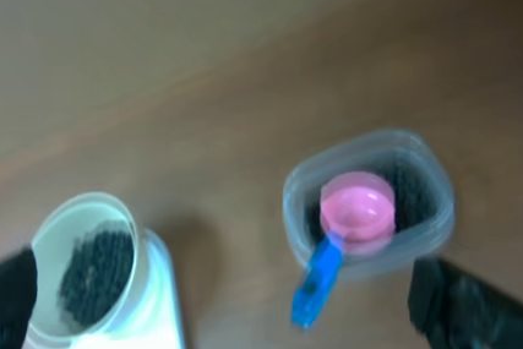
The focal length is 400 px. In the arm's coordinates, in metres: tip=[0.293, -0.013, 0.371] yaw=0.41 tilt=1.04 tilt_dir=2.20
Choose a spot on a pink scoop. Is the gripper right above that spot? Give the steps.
Pink scoop: at (358, 195)
Spot straight below the gripper: below the picture
Gap right in the picture ≈ 0.024 m
Gap up in the picture ≈ 0.151 m
Picture right, in the arm's axes = (cos(yaw), sin(yaw)) = (cos(0.41), sin(0.41)) = (0.917, 0.399)
Picture up, in the arm's axes = (-sin(yaw), cos(yaw)) = (-0.399, 0.917)
Move = gap right * picture right + gap up * picture up = 0.024 * (0.917, 0.399) + 0.151 * (-0.399, 0.917) = (-0.038, 0.148) m
New position = tip + move = (0.293, -0.013) + (-0.038, 0.148) = (0.255, 0.135) m
Length of the move = sqrt((-0.038)^2 + 0.148^2) = 0.153 m
Lined up (within 0.02 m)? 0.153 >= 0.02, so no
